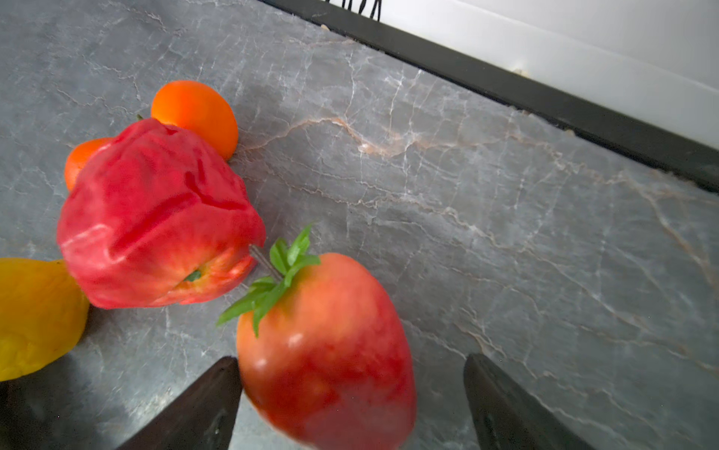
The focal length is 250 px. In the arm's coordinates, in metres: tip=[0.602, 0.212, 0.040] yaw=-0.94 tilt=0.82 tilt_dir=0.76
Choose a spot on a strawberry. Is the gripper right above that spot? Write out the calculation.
Strawberry: at (323, 312)
Spot straight below the gripper: (353, 367)
Gap right in the picture ≈ -0.007 m
Gap up in the picture ≈ 0.018 m
Picture right, in the arm's axes = (cos(yaw), sin(yaw)) = (cos(-0.94), sin(-0.94)) = (0.590, -0.808)
Picture up, in the arm's axes = (-sin(yaw), cos(yaw)) = (0.808, 0.590)
Move = gap right × picture right + gap up × picture up = -0.007 × (0.590, -0.808) + 0.018 × (0.808, 0.590) = (0.010, 0.016) m
Target = tip + move = (0.602, 0.212) + (0.010, 0.016) = (0.612, 0.228) m
Length of the move = √(0.010² + 0.016²) = 0.019 m
Lined up (within 0.02 m)? 0.019 < 0.02, so yes
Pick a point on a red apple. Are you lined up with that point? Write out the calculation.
Red apple: at (155, 218)
Spot straight below the gripper: (353, 367)
Gap right in the picture ≈ -0.064 m
Gap up in the picture ≈ 0.045 m
Picture right, in the arm's axes = (cos(yaw), sin(yaw)) = (cos(-0.94), sin(-0.94)) = (0.590, -0.808)
Picture up, in the arm's axes = (-sin(yaw), cos(yaw)) = (0.808, 0.590)
Move = gap right × picture right + gap up × picture up = -0.064 × (0.590, -0.808) + 0.045 × (0.808, 0.590) = (-0.001, 0.078) m
Target = tip + move = (0.602, 0.212) + (-0.001, 0.078) = (0.601, 0.290) m
Length of the move = √((-0.001)² + 0.078²) = 0.078 m
Lined up (within 0.02 m)? 0.078 ≥ 0.02, so no
